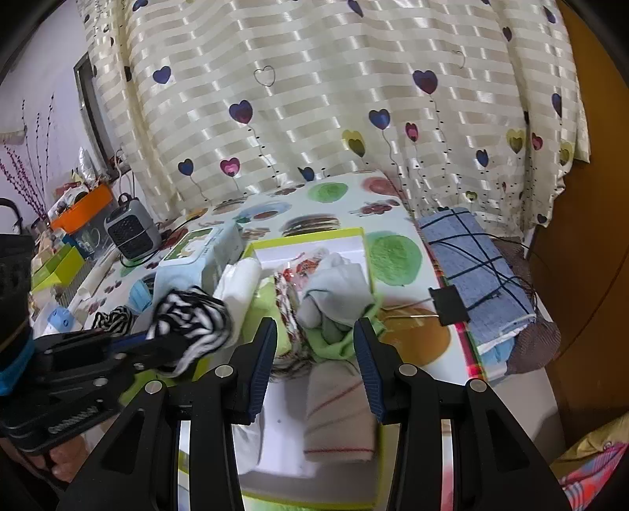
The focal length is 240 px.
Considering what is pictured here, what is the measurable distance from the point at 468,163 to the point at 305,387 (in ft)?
2.101

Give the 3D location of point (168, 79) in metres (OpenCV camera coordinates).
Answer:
(-0.356, -0.457, 0.385)

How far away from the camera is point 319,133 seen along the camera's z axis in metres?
0.517

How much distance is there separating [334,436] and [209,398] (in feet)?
0.286

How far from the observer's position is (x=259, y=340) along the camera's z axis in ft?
0.321

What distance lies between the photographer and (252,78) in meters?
0.409

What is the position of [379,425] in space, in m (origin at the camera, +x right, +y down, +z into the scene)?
(0.041, 0.100, 0.121)

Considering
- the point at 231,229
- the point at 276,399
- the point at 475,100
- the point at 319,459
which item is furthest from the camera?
the point at 475,100

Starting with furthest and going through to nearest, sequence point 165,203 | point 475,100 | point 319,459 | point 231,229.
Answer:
point 165,203 → point 475,100 → point 231,229 → point 319,459

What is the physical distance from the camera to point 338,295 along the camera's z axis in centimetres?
18.2

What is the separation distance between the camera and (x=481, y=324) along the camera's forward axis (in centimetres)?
37.1

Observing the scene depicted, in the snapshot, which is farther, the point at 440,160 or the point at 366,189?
the point at 440,160

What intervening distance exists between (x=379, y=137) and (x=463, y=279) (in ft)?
1.180

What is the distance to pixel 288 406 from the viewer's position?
173mm

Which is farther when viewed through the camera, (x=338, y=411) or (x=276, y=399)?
(x=276, y=399)

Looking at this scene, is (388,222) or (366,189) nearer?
(388,222)

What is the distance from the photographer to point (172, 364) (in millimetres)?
128

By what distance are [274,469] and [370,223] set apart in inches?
13.06

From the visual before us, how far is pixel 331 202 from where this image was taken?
0.441 metres

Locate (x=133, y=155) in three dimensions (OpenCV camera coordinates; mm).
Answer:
(-496, -300, 481)

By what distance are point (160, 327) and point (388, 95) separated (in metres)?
0.555

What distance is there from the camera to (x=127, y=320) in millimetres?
287

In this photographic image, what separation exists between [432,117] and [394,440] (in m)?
0.633
